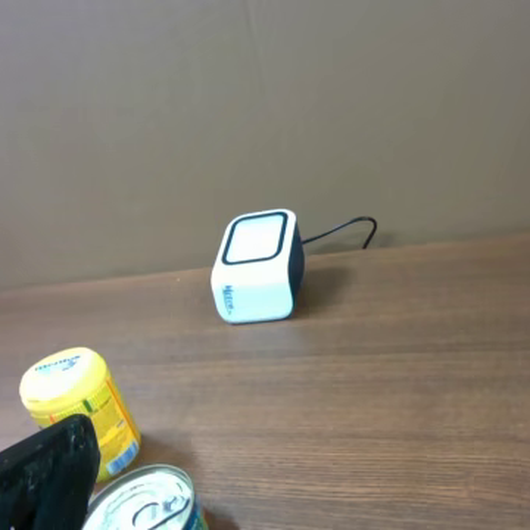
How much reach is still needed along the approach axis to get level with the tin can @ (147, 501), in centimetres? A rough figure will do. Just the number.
13
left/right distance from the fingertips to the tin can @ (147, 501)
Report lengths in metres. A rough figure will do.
left by 0.11
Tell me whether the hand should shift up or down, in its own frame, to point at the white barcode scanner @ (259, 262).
down
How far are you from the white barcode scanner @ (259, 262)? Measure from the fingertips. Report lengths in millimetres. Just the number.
433
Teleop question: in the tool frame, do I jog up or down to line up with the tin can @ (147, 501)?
down
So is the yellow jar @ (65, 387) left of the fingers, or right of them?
left
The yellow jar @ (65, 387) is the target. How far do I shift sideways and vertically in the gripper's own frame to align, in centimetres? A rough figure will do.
left by 18, down by 14
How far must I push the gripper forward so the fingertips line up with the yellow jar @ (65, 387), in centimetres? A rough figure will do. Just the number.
19
